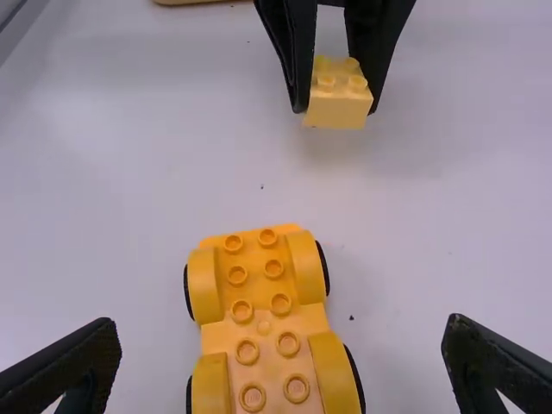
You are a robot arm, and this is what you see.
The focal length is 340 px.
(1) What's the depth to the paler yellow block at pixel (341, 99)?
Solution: Approximately 16.2 centimetres
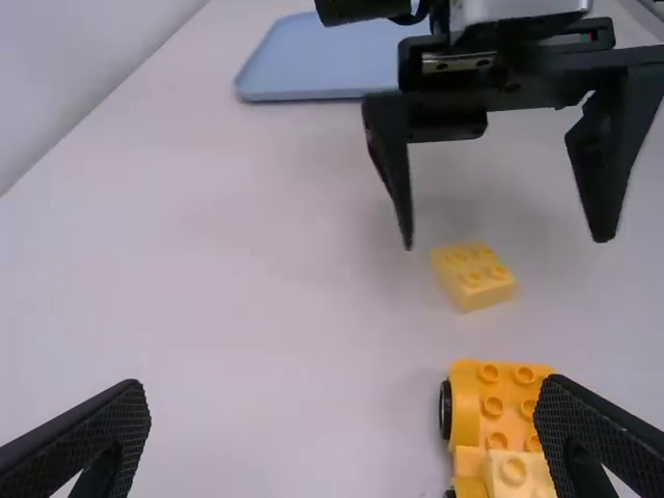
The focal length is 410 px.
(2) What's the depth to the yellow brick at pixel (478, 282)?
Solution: Approximately 23.4 centimetres
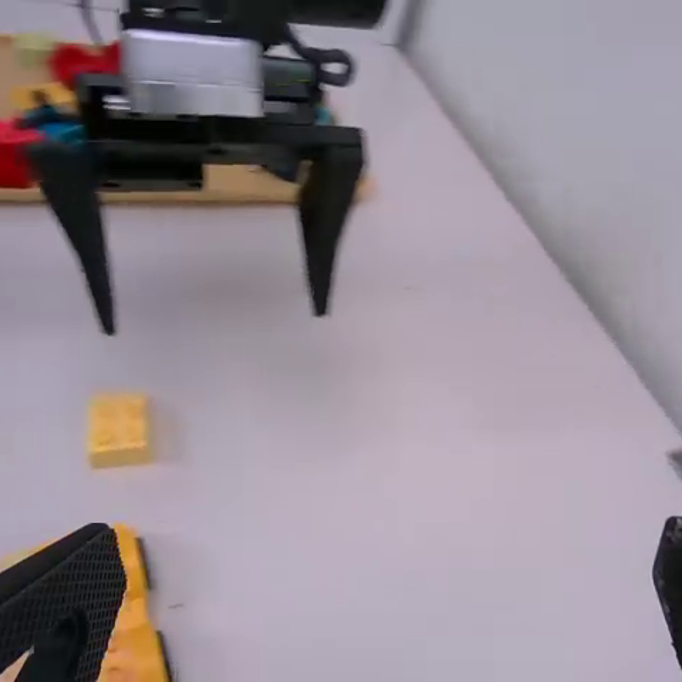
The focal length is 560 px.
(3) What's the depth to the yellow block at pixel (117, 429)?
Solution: Approximately 31.4 centimetres
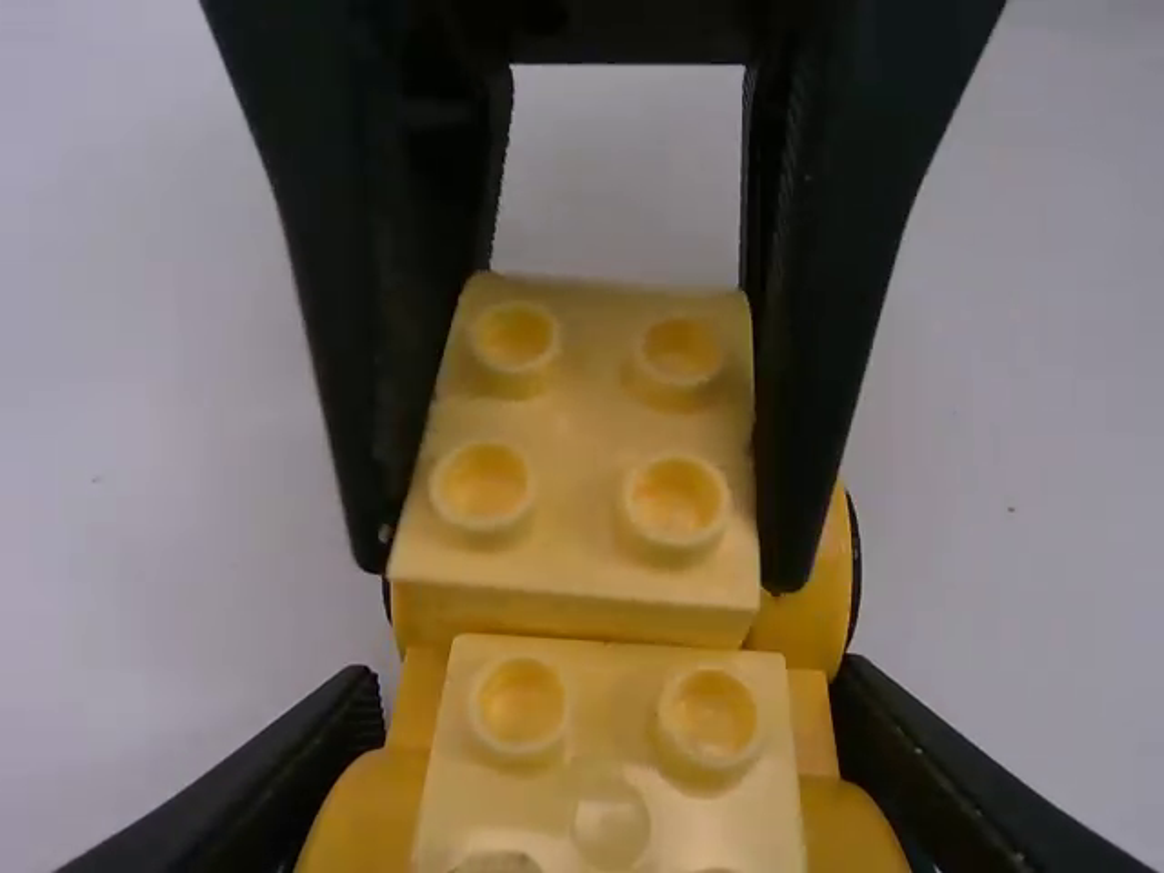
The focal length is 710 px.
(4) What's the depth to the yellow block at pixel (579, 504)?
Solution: Approximately 6.6 centimetres
